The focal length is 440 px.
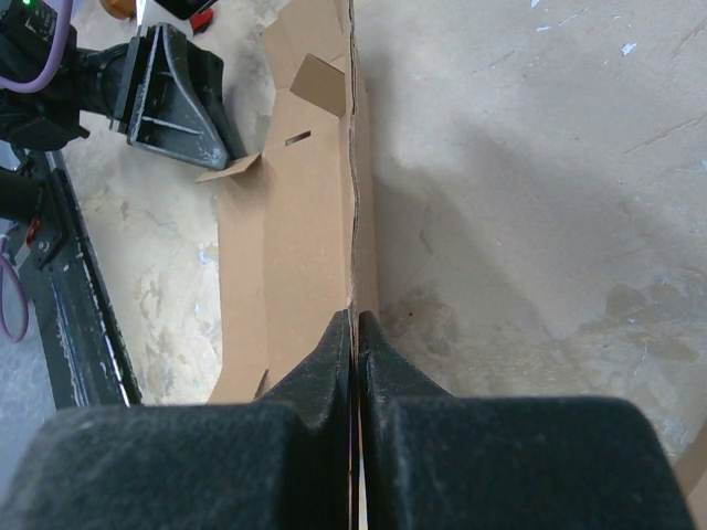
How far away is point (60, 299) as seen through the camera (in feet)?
1.738

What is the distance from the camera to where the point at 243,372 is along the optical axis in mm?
337

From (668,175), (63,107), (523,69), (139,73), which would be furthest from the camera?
(63,107)

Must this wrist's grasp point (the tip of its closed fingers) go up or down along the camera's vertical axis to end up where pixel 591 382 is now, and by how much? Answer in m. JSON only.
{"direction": "down", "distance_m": 0.044}

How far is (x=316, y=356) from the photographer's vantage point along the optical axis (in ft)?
0.331

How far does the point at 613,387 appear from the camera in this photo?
0.225 metres

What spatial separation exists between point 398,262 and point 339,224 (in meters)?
0.049

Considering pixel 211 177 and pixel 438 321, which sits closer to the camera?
pixel 438 321

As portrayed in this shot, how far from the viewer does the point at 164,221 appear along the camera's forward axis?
454 millimetres

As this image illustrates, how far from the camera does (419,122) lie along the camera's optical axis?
0.313 m

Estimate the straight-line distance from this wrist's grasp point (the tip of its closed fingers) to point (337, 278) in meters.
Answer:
0.139

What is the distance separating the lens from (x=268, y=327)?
1.070ft

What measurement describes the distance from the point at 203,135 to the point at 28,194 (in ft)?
1.254

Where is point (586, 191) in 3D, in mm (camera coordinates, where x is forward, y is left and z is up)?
(248, -130, 46)

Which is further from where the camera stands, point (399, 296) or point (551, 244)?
point (399, 296)

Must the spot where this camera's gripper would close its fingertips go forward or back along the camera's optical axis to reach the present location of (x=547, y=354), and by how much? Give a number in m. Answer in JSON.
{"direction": "forward", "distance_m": 0.094}

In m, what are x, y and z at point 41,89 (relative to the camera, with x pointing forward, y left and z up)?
(0.369, 0.276, 0.156)

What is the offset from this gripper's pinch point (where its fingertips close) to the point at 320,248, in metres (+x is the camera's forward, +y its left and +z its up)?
(0.148, 0.026, 0.031)

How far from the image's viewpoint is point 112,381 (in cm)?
45.0

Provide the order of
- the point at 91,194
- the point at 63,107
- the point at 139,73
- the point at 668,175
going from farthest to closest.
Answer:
the point at 91,194 → the point at 63,107 → the point at 139,73 → the point at 668,175

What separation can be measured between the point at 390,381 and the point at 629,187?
8.59 inches

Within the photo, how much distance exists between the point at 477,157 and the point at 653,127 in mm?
98

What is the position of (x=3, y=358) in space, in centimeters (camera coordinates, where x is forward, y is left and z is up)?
(57.8, 48.2, -11.8)

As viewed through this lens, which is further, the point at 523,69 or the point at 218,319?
the point at 218,319

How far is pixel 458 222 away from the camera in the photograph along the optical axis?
28.4 centimetres

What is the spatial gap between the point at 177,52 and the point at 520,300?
0.322 metres

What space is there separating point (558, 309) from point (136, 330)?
0.402 m
